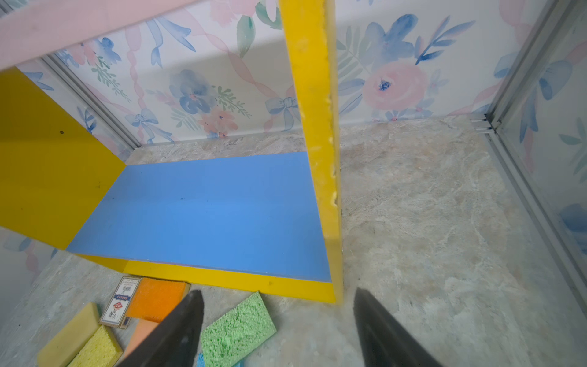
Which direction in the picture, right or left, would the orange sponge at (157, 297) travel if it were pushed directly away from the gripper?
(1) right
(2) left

(2) left

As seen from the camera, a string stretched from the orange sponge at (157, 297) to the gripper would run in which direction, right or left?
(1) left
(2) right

(2) right

